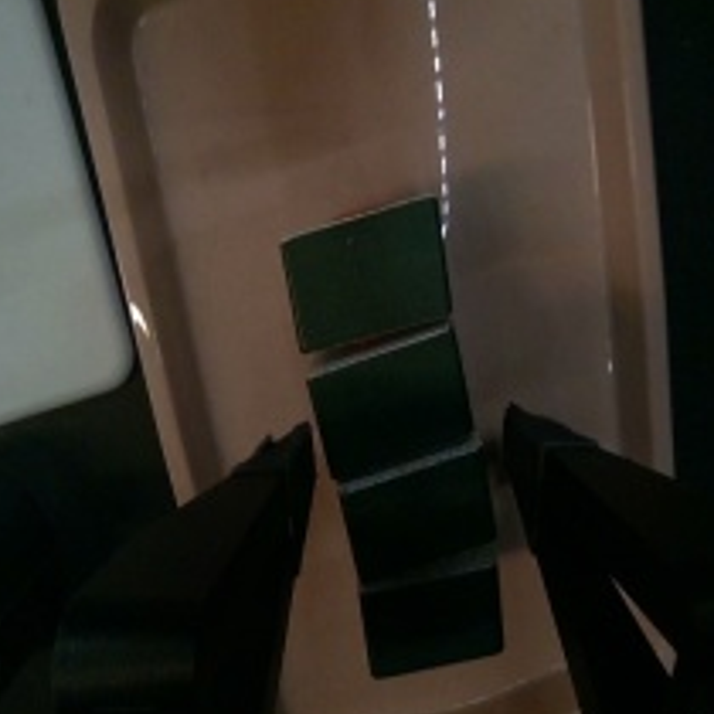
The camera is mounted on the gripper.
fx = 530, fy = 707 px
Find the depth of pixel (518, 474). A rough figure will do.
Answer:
0.13 m
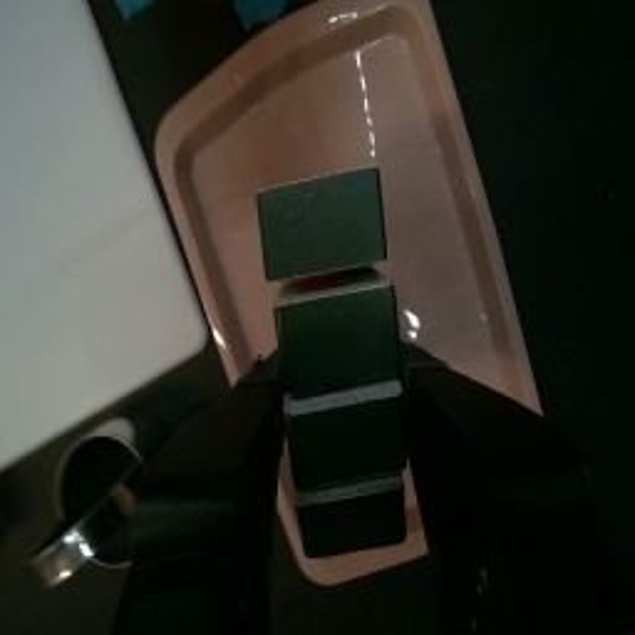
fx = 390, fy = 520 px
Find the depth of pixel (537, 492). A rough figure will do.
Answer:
0.07 m
